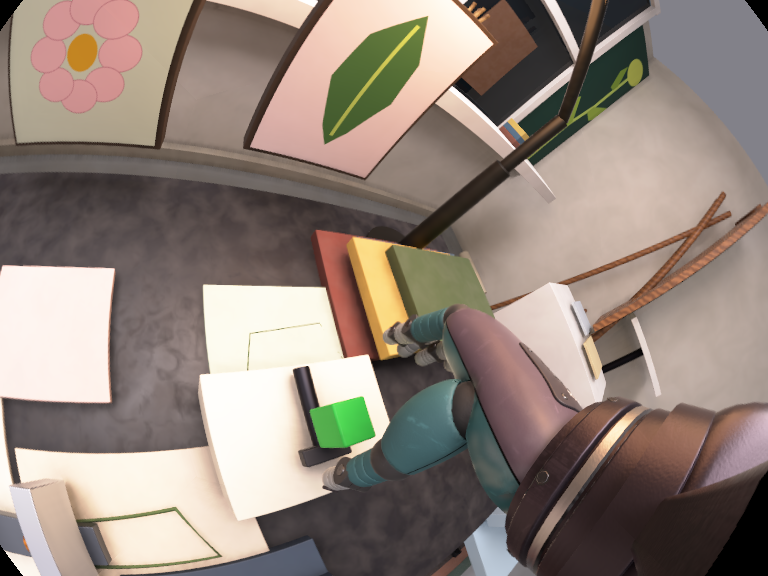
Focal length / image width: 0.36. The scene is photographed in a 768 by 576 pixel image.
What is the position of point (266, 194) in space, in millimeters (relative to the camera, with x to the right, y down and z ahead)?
(-240, -191, 513)

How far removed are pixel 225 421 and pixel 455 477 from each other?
46.2 cm

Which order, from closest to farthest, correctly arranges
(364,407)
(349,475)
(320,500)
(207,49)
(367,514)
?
(349,475) < (364,407) < (320,500) < (367,514) < (207,49)

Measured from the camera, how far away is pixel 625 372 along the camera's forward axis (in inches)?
61.24

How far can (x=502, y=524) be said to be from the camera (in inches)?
24.96

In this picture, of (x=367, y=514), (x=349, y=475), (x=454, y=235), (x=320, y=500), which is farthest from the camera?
(x=454, y=235)

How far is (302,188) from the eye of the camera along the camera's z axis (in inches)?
69.44

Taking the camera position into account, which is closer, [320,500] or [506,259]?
[320,500]

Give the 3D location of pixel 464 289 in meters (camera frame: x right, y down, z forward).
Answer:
(0.177, 0.003, 0.595)

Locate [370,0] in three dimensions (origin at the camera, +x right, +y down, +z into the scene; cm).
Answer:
(-1.7, -36.2, 21.6)

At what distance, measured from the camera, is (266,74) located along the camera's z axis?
1038 mm

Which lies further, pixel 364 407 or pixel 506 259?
pixel 506 259

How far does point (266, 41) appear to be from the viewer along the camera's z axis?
86.9cm

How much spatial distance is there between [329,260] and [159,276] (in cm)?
29.6

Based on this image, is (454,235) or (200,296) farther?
(454,235)

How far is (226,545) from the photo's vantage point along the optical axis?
19.0 cm

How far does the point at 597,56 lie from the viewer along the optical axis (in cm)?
102.4

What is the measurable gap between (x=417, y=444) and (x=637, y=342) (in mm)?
2447

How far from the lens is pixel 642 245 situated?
1486 millimetres

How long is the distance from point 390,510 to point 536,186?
1676mm

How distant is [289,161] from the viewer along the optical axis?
5.380 ft

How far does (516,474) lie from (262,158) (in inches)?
74.73

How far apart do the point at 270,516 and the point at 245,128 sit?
1.725 metres
